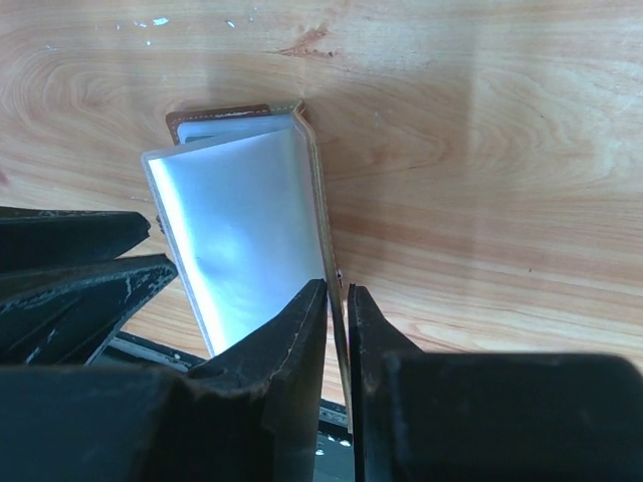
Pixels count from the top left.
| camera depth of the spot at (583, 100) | 137 millimetres |
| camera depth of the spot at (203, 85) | 204 millimetres |
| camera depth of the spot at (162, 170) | 164 millimetres |
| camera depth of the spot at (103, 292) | 174 millimetres |
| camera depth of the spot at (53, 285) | 155 millimetres |
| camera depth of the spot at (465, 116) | 157 millimetres |
